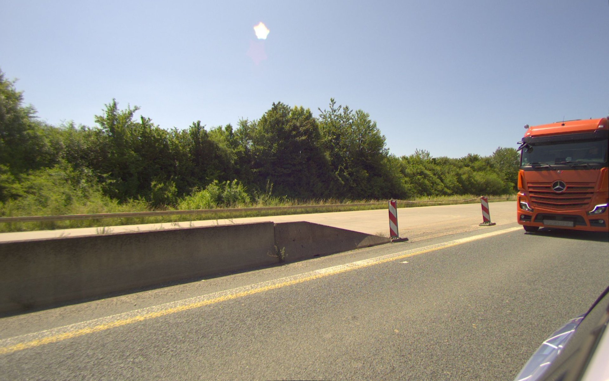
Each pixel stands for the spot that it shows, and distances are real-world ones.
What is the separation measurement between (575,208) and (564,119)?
297cm

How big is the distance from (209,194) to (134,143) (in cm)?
750

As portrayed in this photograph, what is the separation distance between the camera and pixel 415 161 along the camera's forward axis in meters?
58.1

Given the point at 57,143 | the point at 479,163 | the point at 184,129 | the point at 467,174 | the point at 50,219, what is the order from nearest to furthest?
the point at 50,219 < the point at 57,143 < the point at 184,129 < the point at 467,174 < the point at 479,163

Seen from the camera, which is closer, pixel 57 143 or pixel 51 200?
pixel 51 200

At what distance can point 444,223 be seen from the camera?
49.3 ft

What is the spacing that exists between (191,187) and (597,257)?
2850 cm

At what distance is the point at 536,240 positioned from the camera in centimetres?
913

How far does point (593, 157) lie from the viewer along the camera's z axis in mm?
9565

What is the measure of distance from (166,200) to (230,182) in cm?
811

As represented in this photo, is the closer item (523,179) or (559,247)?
(559,247)

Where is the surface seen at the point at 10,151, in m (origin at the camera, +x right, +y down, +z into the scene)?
(-22.00, -2.56, 23.90)

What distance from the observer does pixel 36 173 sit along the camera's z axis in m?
21.9

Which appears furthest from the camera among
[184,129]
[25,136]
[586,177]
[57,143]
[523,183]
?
[184,129]

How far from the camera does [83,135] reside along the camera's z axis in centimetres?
2728

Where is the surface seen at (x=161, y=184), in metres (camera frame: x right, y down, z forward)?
(-11.24, -0.17, 25.52)

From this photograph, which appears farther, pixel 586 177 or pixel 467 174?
pixel 467 174

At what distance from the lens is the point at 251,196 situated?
108ft

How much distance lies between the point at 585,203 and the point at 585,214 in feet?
1.01

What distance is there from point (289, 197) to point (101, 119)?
63.7ft

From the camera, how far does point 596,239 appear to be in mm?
9435

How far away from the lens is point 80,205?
22205mm

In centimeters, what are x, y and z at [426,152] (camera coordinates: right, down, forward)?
(2976, -785, 7435)
